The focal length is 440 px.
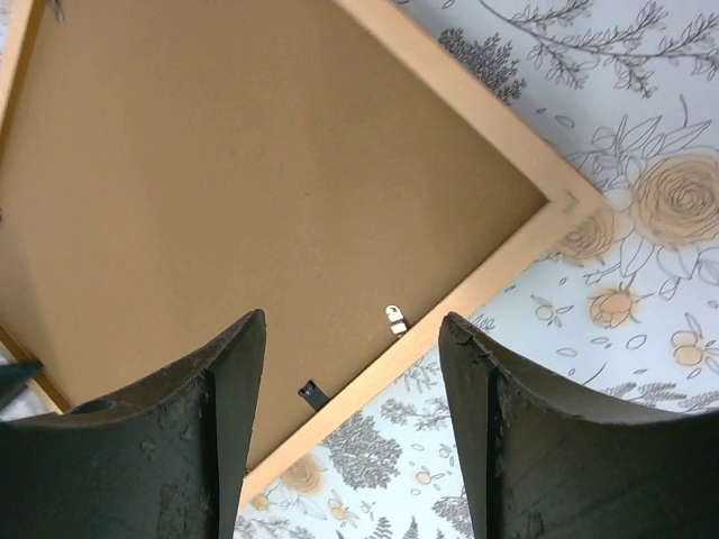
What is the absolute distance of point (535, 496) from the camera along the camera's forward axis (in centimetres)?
7.3

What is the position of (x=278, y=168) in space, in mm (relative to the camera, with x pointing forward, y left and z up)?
(249, 45, 58)

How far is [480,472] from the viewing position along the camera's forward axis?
104mm

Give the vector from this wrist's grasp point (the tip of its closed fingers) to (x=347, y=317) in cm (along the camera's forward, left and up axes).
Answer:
(10.7, 0.4, -0.9)

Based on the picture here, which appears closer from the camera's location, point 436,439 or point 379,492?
point 436,439

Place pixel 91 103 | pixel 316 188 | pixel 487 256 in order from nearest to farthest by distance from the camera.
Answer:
pixel 487 256
pixel 316 188
pixel 91 103

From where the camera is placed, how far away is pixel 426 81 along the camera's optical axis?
203 mm

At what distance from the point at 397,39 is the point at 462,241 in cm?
10.0

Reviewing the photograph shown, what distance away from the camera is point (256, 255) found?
10.66 inches

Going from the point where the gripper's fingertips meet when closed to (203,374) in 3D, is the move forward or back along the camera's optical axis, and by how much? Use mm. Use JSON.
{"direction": "back", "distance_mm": 56}

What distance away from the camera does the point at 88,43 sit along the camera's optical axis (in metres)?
0.280

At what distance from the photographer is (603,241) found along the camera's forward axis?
202 millimetres

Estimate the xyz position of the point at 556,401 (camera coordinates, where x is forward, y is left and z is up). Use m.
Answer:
(0.076, -0.035, -0.023)

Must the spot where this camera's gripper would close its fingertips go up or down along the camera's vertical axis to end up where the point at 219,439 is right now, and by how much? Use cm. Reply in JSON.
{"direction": "down", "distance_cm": 2.0}

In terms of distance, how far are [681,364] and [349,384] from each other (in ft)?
0.558

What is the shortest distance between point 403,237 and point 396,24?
10.0cm

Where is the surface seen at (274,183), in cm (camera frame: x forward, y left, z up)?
(25.2, 4.7, 5.0)

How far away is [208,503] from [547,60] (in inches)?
8.14

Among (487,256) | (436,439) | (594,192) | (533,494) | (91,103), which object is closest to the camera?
(533,494)

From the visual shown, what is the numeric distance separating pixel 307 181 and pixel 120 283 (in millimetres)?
183

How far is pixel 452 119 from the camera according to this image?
0.667 feet

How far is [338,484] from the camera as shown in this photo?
30.9 cm

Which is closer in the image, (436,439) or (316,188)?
(316,188)

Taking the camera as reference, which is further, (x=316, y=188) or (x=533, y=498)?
(x=316, y=188)

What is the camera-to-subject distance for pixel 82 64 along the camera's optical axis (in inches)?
11.26

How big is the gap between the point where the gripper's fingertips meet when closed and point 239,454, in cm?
5.4

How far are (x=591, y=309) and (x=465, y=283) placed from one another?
0.061 m
